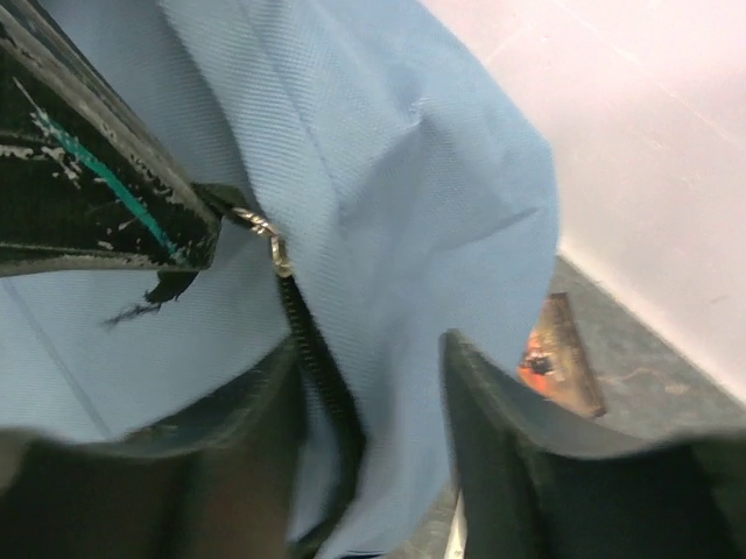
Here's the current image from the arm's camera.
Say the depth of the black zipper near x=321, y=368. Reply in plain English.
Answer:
Around 12.3 cm.
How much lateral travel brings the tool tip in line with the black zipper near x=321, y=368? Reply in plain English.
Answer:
Just about 1.3 cm left.
